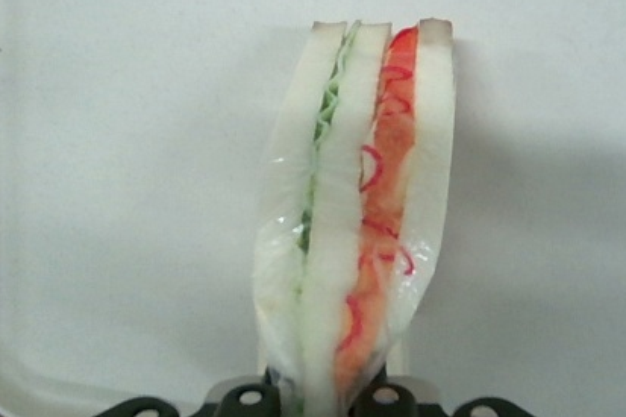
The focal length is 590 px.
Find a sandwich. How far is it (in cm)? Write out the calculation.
Pixel: (352, 231)
Opposite edges: (255, 253), (432, 277)
Apparent span = √((432 − 255)² + (277 − 253)²) = 179 px
Physical span ≈ 4.2 cm
Distance from the camera = focal length × physical span / apparent span = 590 × 4.2 / 179 = 13.8 cm
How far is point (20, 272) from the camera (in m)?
0.25
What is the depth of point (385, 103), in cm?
15.8
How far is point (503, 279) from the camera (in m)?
0.24
